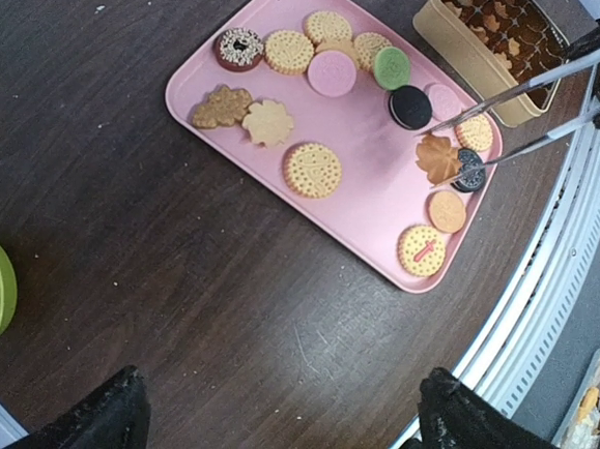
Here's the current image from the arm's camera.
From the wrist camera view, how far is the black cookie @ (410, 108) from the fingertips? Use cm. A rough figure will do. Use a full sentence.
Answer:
The distance from the fingertips to the black cookie @ (410, 108) is 30 centimetres.
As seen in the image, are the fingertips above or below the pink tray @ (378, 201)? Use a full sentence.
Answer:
In the image, the fingertips are below the pink tray @ (378, 201).
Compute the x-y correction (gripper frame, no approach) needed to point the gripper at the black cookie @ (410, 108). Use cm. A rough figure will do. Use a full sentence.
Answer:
The sideways and vertical offset from the gripper's axis to the black cookie @ (410, 108) is 12 centimetres to the right and 5 centimetres up.
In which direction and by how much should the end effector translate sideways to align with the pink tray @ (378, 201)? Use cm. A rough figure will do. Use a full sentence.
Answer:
The horizontal offset in the image from the tool tip to the pink tray is 9 centimetres to the right.
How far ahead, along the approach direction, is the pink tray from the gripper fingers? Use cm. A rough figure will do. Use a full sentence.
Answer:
Along the gripper's pointing direction, the pink tray lies ahead of the fingertips by 22 centimetres.
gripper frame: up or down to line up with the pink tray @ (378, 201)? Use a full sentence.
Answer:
In the gripper's own frame, the vertical direction toward the pink tray @ (378, 201) is down.
